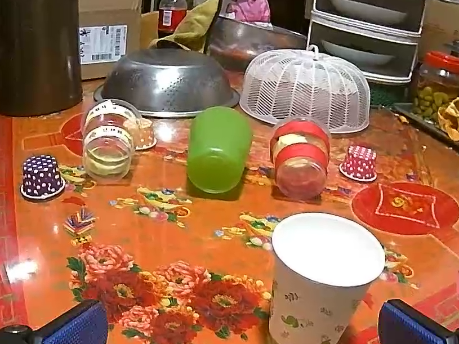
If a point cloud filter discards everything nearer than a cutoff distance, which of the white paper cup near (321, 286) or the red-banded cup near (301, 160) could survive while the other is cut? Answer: The red-banded cup.
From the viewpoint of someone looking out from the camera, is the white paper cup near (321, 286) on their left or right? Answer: Right.
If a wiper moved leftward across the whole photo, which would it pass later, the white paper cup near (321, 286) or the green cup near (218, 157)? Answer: The green cup.
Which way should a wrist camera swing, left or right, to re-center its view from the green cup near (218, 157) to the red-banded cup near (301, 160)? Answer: Right.
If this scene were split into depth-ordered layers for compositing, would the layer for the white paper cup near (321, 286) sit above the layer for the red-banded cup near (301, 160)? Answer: Yes.
